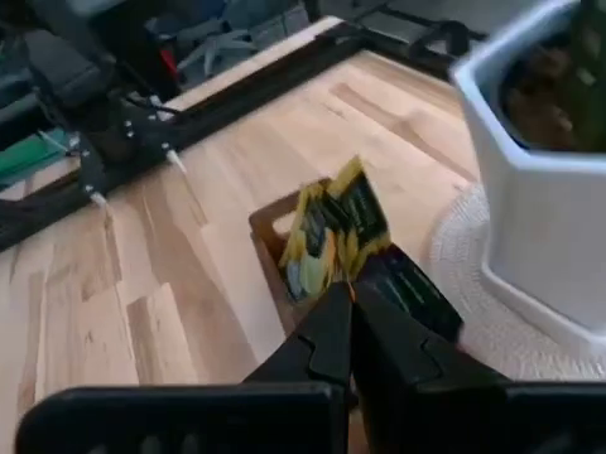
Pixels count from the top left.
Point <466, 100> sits 7 inches from the camera.
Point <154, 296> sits 15 inches from the camera.
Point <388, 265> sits 9 inches from the camera.
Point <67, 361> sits 14 inches from the camera.
